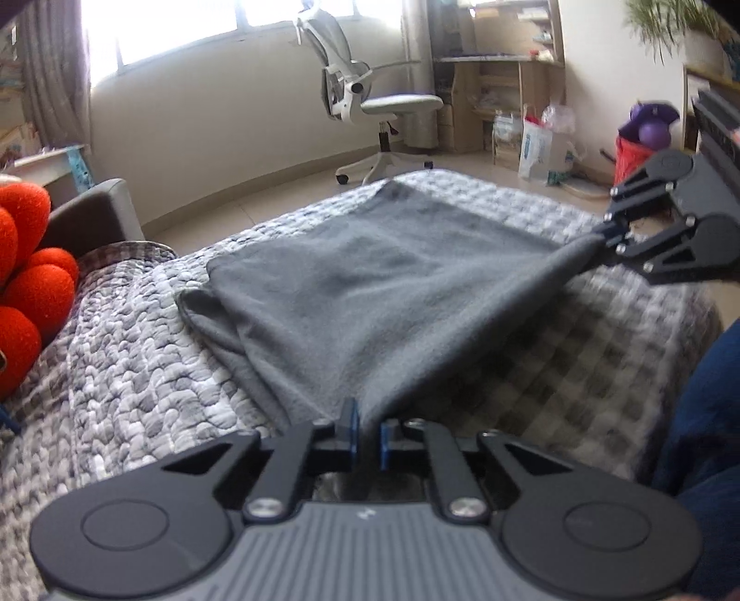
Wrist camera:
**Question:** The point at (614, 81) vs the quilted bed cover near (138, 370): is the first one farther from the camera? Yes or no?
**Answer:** Yes.

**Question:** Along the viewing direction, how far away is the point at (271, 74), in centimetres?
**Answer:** 165.4 cm, roughly.

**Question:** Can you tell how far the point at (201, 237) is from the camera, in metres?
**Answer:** Roughly 1.598 m.

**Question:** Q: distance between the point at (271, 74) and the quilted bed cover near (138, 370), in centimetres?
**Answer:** Straight line: 215.8 cm.

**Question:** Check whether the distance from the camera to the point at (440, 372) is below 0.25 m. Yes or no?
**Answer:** Yes.

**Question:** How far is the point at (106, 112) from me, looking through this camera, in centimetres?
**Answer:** It's roughly 124.8 cm from the lens.

